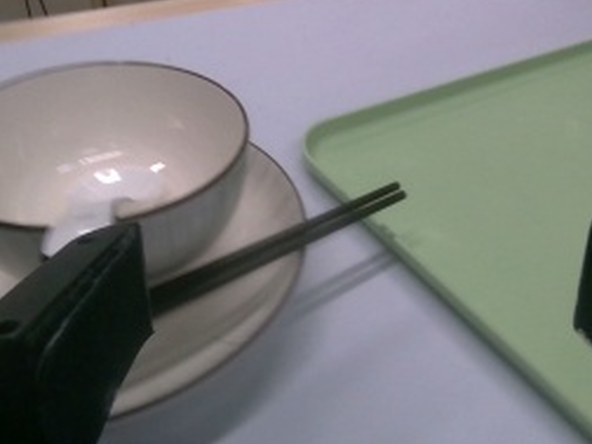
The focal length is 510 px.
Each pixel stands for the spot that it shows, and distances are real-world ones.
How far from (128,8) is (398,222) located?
0.42m

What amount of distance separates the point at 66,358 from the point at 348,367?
0.513 ft

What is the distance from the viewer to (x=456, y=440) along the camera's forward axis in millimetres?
189

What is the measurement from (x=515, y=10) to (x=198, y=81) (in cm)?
43.0

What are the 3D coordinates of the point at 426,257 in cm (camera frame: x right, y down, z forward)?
(6.5, 1.7, 25.3)

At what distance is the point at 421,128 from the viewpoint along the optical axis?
340mm

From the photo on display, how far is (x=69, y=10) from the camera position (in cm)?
146.8

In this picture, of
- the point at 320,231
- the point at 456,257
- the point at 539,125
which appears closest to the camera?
the point at 320,231

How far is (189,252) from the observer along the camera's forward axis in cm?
19.1

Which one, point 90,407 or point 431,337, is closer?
point 90,407

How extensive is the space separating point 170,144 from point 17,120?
0.07 metres

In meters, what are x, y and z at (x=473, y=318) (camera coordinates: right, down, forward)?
(0.077, 0.042, 0.220)

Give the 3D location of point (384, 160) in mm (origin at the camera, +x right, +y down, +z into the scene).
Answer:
(54, -38, 311)

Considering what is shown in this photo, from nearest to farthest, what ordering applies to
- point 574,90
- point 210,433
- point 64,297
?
1. point 64,297
2. point 210,433
3. point 574,90

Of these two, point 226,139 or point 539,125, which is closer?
point 226,139

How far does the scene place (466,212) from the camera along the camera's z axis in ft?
0.92

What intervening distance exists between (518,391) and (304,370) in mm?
87

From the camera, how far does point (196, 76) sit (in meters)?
0.23

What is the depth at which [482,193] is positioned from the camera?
0.29m

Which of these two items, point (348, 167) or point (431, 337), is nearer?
point (431, 337)

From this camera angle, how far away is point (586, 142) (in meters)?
0.34

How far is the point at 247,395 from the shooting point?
19.8 cm

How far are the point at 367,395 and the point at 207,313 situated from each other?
73mm
